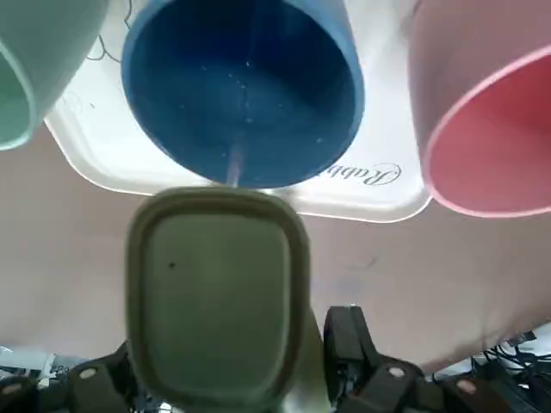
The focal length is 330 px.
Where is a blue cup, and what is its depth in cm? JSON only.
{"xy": [241, 85], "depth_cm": 16.8}
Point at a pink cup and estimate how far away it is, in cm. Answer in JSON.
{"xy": [490, 113], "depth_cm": 16.8}
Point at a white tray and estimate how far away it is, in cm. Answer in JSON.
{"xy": [362, 184], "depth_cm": 28.5}
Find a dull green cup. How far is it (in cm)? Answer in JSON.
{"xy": [34, 69], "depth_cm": 11.1}
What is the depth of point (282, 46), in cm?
18.4
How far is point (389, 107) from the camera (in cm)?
22.3
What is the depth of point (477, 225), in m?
0.317
